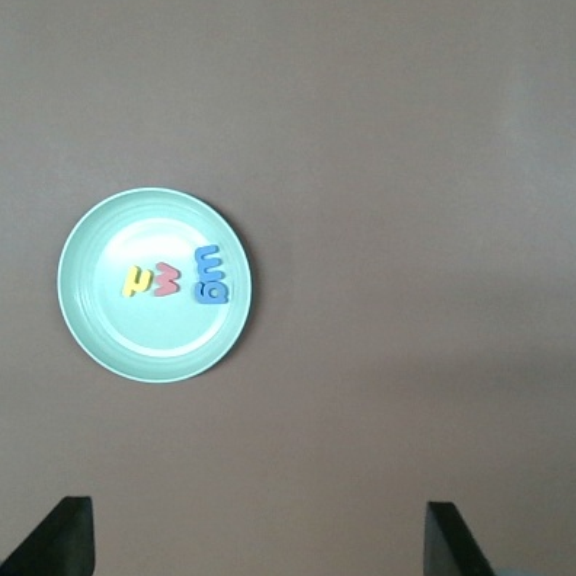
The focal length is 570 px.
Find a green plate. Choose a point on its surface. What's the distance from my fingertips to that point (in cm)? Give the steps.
Where the fingertips would meet: pixel (260, 529), depth ≈ 16.4 cm
Green plate: pixel (153, 266), depth ≈ 59.2 cm
Forward = object depth − fingertip depth = 59.2 − 16.4 = 42.8 cm
Right of the fingertips ≈ -13.9 cm
Down from the fingertips ≈ -11.4 cm
Straight-line distance = √(forward² + right² + down²) = √(42.8² + (-13.9)² + (-11.4)²) = 46.4 cm
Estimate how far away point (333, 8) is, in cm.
56.0
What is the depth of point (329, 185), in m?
0.582
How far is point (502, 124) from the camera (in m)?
0.570
